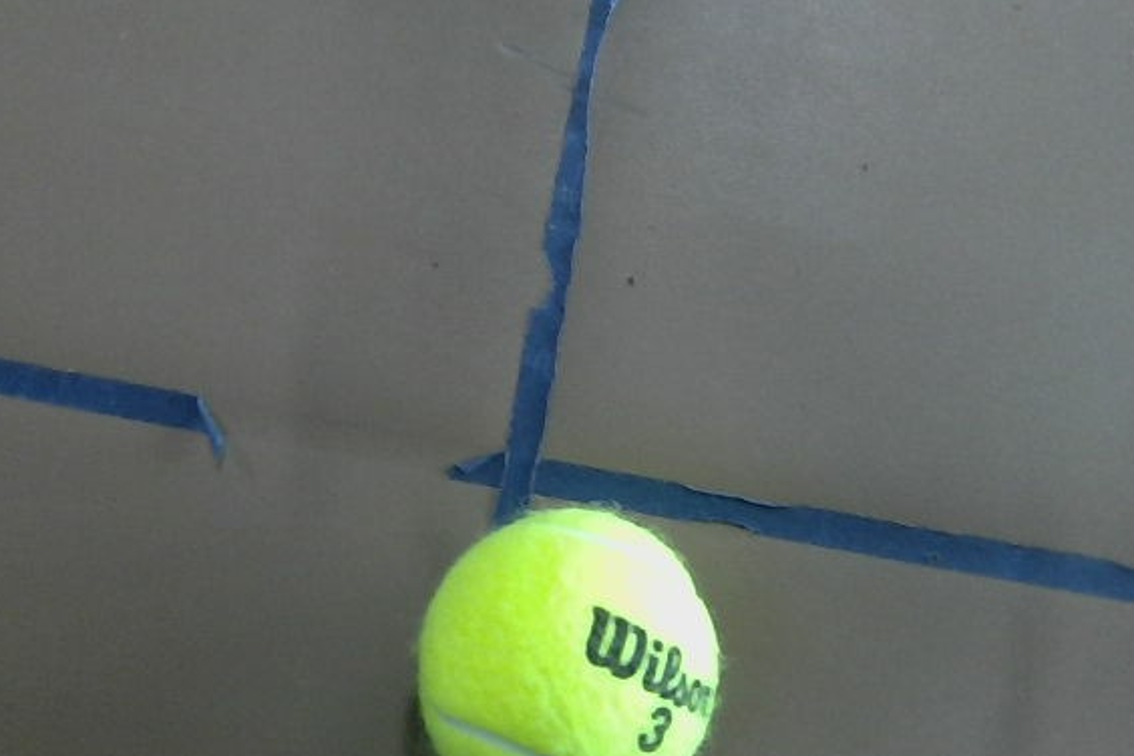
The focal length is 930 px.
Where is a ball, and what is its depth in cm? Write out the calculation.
Pixel: (570, 652)
Endpoints: (430, 736), (700, 601)
Size in the image = √((700 − 430)² + (736 − 601)²) = 302 px
Real size ≈ 6.5 cm
Distance = focal length × real size ÷ size in the image = 930 × 6.5 ÷ 302 = 20.0 cm
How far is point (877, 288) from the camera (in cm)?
26.0
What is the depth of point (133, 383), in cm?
26.1
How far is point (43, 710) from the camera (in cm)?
25.0
